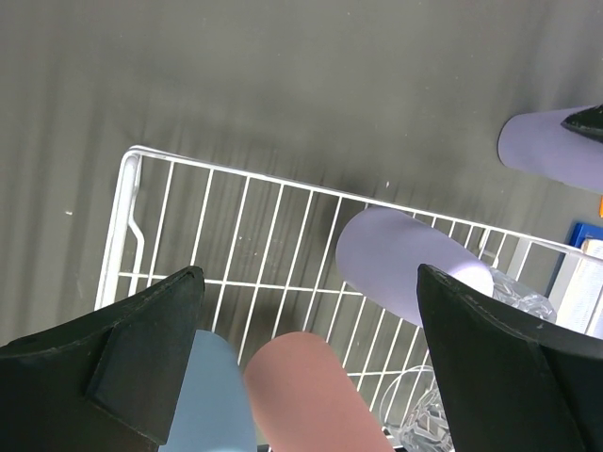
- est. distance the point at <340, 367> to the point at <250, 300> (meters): 0.102
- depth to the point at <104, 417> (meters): 0.080
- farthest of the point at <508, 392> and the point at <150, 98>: point at <150, 98>
